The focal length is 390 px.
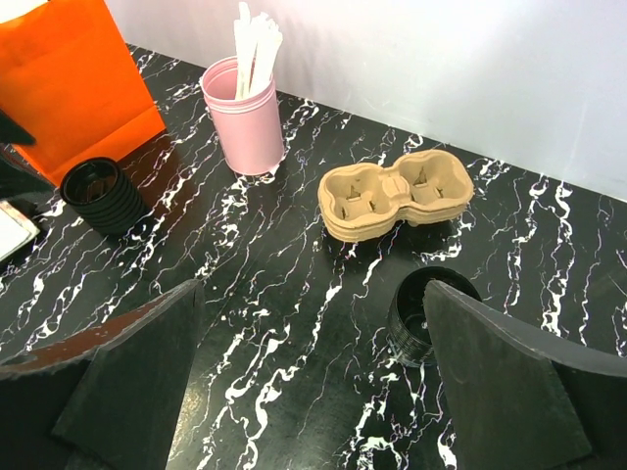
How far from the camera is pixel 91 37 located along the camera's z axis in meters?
0.529

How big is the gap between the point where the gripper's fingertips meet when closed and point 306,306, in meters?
0.394

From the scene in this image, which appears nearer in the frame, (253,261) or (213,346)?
(213,346)

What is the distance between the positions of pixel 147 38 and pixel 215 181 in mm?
428

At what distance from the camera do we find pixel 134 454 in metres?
0.093

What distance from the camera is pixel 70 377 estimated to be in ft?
0.227

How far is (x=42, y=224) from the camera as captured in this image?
0.622 metres

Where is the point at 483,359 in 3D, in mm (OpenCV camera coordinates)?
(42, 31, 97)

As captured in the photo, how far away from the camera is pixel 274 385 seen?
1.590 ft

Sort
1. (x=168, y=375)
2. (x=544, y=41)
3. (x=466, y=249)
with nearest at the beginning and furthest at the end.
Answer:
1. (x=168, y=375)
2. (x=544, y=41)
3. (x=466, y=249)

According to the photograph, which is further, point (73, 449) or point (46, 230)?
point (46, 230)

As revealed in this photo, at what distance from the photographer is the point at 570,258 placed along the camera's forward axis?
56.1cm

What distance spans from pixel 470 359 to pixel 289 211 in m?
0.528

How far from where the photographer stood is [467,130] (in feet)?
2.107

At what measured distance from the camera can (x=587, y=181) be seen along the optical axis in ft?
2.012

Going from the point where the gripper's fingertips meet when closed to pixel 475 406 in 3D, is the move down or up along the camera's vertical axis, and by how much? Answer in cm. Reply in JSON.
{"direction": "down", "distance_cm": 2.6}

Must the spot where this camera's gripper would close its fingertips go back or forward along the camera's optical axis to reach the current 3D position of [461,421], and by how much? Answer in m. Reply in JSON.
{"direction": "back", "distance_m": 0.037}

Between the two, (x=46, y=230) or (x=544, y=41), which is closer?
(x=544, y=41)

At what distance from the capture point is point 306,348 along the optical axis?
50.7 cm

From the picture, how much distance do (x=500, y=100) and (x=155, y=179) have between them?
1.881 feet

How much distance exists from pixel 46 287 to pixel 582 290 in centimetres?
77.6

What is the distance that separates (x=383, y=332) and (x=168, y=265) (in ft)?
1.080

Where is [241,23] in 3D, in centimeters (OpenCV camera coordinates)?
(-10.7, -30.4, 53.5)

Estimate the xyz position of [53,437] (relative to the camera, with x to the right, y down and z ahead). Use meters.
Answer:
(-0.045, 0.034, 0.065)

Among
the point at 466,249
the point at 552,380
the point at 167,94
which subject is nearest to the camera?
the point at 552,380

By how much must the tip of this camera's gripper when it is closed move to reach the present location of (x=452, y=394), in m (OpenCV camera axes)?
(0.044, 0.030, -0.029)

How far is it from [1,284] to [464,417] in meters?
0.690
